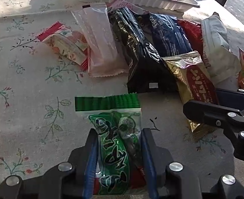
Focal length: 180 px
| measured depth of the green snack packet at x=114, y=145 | 11 centimeters. |
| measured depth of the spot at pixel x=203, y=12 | 38 centimeters. |
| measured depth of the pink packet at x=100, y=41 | 18 centimeters. |
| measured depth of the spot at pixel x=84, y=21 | 19 centimeters. |
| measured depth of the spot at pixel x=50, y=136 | 13 centimeters. |
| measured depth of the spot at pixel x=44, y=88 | 16 centimeters. |
